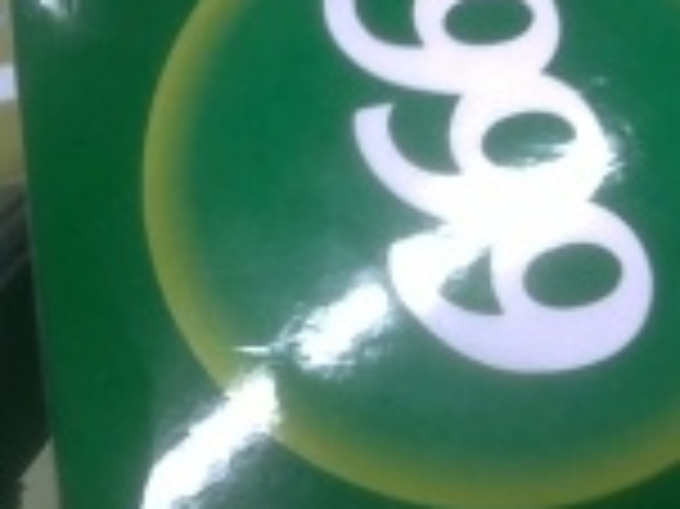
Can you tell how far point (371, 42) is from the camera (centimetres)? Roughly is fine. 8 cm
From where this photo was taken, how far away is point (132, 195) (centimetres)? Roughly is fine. 8 cm
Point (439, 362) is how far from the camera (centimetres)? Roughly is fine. 7 cm
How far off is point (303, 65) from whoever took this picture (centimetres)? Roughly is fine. 8 cm
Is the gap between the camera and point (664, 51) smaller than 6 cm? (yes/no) No
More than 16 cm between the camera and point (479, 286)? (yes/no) No
